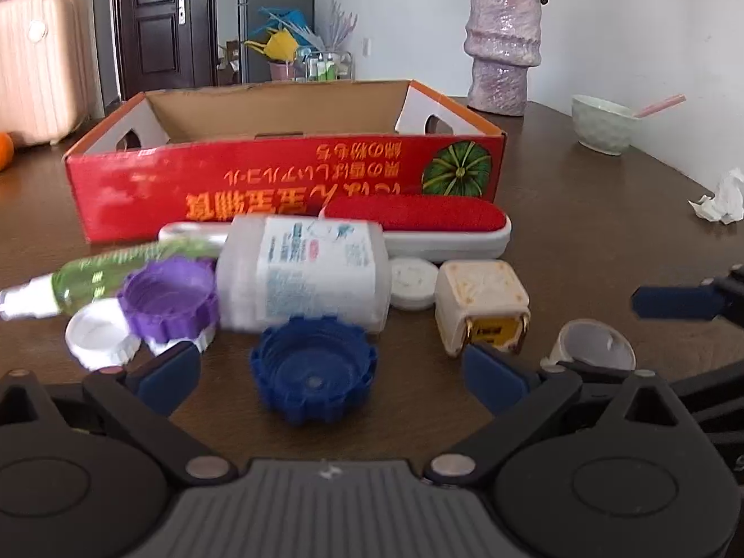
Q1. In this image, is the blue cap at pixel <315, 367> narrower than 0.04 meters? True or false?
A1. false

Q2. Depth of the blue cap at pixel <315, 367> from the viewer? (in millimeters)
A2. 176 millimeters

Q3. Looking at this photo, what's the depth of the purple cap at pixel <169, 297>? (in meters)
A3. 0.199 meters

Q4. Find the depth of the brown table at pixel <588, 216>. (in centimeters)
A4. 33.8 centimeters

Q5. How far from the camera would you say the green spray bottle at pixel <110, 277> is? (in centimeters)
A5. 21.4 centimeters

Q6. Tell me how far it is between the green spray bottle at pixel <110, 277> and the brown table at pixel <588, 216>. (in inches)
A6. 15.2 inches

